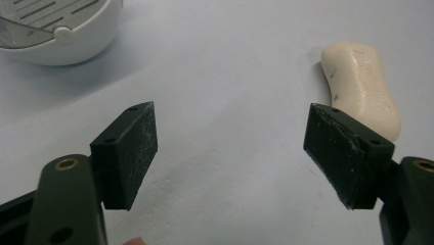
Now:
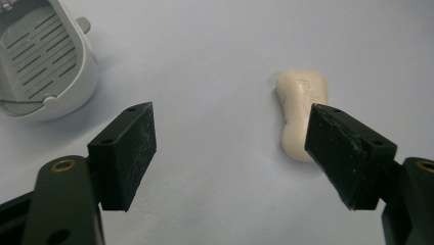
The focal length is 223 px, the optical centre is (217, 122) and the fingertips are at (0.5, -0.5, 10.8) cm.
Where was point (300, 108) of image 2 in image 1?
[355, 81]
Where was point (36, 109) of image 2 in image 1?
[42, 42]
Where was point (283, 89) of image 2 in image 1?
[332, 61]
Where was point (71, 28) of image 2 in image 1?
out of view
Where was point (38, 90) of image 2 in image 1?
[41, 26]
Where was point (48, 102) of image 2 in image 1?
[60, 34]
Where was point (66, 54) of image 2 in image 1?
out of view
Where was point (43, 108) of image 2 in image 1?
[52, 41]
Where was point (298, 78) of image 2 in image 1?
[352, 48]
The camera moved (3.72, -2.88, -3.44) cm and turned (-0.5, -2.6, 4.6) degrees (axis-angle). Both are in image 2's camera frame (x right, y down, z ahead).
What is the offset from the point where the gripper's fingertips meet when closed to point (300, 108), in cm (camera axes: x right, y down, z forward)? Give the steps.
Same point in image 1: (355, 81)
Lens distortion: small
Without the rotation = (355, 81) rotated by (0.5, 2.6, -4.6) degrees = (366, 66)
Parallax in x = 366 - 300 = 66 px
Pixels from centre = 366 - 217 = 149 px
Depth = (focal length * move right - pixels from centre * move ahead) / parallax = (223 * 3.72 - 149 * (-3.44)) / 66 = (829.56 - (-512.56)) / 66 = 1342.12 / 66 = 20.3 cm
Right of the camera = (x - centre x) * depth / focal length = (300 - 217) * 20.3 / 223 = 7.6 cm
Down from the camera = (y - centre y) * depth / focal length = (108 - 122) * 20.3 / 223 = -1.3 cm
Offset = (right, down, depth) - fingertips = (7.6, -1.3, 20.3) - (0.5, -0.5, 10.8) = (7.1, -0.8, 9.5) cm
Between the fingers? no
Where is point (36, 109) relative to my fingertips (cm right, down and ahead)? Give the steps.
Same point in image 1: (42, 42)
Lens distortion: small
Without the rotation = (42, 42) rotated by (0.5, 2.6, -4.6) degrees = (52, 56)
Parallax in y = 56 - 109 = -53 px
Pixels from centre = 56 - 122 = -66 px
Depth = (focal length * move down - pixels from centre * move ahead) / parallax = (223 * (-2.88) - (-66) * (-3.44)) / (-53) = (-642.24 - 227.04) / (-53) = -869.28 / (-53) = 16.4 cm
Right of the camera: about -13.5 cm
Down from the camera: about -1.0 cm
Offset = (right, down, depth) - fingertips = (-13.5, -1.0, 16.4) - (0.5, -0.5, 10.8) = (-14.0, -0.5, 5.6) cm
Between the fingers? no
